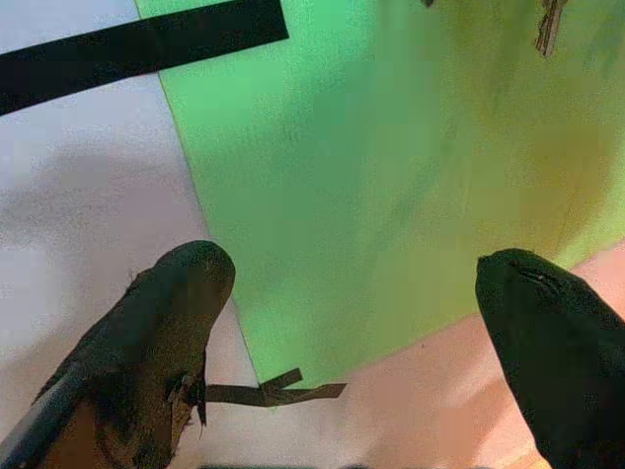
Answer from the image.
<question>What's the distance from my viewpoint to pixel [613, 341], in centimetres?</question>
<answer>I'd estimate 6.1 cm.</answer>
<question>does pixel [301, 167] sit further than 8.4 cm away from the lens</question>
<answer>yep</answer>
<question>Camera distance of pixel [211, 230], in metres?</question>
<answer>Pixel [211, 230] sits about 0.189 m away.</answer>
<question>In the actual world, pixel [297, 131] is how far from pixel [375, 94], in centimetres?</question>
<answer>4.1 cm or so.</answer>
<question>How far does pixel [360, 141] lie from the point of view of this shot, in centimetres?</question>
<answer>Approximately 19.6 cm.</answer>
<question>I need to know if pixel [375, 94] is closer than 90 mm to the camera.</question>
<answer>nope</answer>
